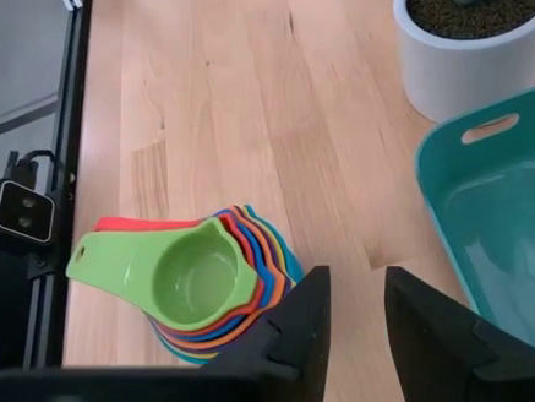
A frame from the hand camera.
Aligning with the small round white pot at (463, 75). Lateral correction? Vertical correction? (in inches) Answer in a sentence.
Go 3 inches to the right and 2 inches up.

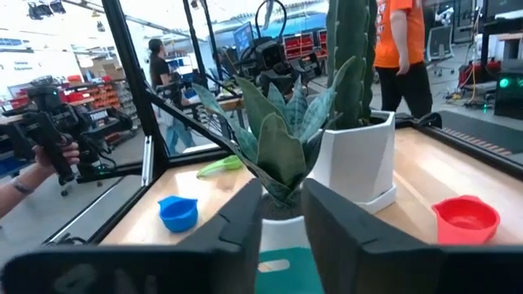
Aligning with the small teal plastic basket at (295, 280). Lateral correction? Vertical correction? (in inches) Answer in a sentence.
Go 1 inch to the right and 7 inches down.

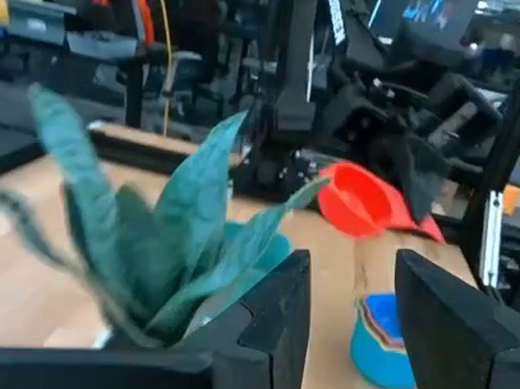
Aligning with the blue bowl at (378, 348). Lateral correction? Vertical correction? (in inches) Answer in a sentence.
Go 2 inches to the right and 8 inches down.

